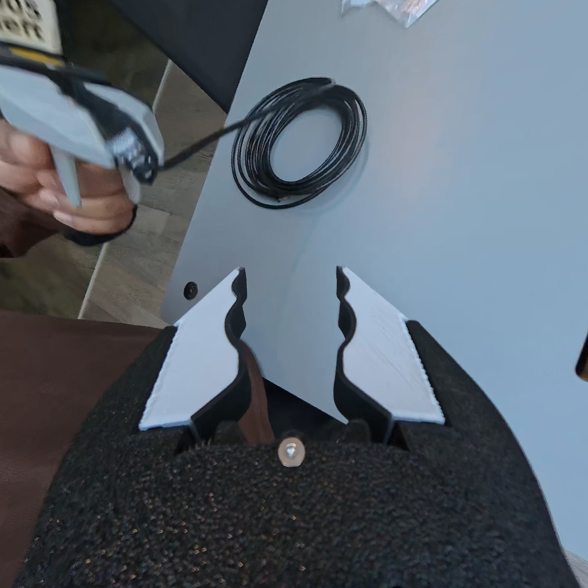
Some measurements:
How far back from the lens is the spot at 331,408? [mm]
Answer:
It's roughly 329 mm from the lens.
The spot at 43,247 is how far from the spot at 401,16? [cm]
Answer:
About 334.9 cm.
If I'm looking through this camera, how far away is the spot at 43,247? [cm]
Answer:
About 243.5 cm from the camera.
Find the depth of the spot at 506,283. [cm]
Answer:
The camera is 27.1 cm from the spot at 506,283.
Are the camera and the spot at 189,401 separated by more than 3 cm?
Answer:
Yes
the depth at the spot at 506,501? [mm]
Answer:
I'd estimate 48 mm.
